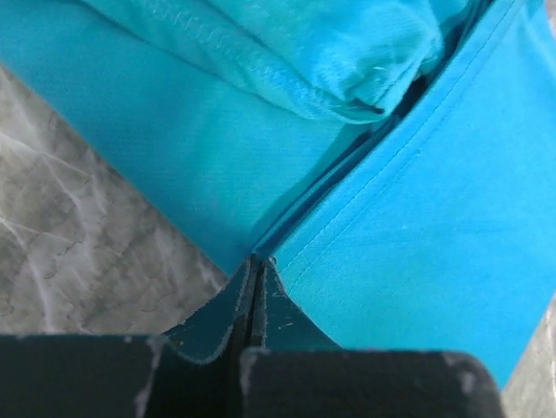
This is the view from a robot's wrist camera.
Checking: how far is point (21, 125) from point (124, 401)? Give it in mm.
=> Looks like 122 mm.
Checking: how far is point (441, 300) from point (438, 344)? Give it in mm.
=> Looks like 23 mm.
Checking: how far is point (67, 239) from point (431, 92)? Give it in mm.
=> Looks like 164 mm.
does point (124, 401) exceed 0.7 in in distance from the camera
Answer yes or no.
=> yes
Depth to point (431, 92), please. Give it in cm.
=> 19.0 cm, roughly.
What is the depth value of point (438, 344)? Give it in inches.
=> Somewhere near 8.2 in.
